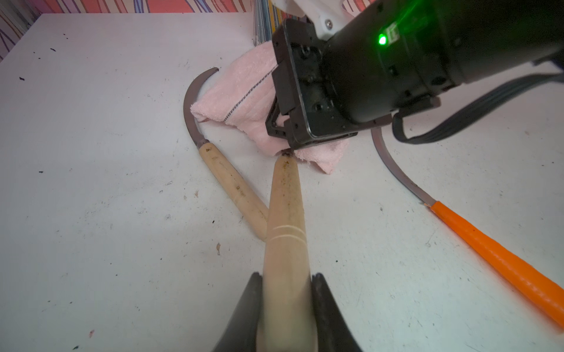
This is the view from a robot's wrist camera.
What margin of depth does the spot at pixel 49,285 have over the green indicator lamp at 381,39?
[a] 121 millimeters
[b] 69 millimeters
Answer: b
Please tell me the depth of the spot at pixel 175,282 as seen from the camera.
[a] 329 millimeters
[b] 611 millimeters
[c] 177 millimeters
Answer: c
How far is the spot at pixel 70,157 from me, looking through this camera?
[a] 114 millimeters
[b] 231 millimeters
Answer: b
